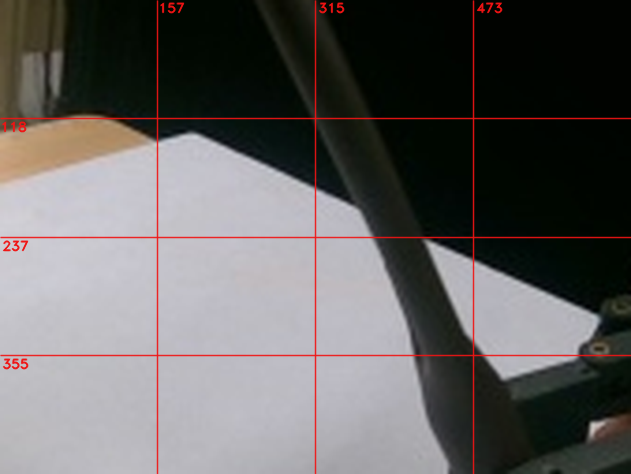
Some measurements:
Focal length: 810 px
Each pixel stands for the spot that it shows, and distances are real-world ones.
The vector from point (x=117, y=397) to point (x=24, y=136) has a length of 12.9 in.
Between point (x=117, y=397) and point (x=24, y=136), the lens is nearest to point (x=117, y=397).
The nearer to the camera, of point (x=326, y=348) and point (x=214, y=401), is point (x=214, y=401).
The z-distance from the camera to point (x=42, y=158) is 22.2 in.
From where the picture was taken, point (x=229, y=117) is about 56.2 in away.
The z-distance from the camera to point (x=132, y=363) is 14.0 in.
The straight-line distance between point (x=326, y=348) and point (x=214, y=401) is 3.0 in.
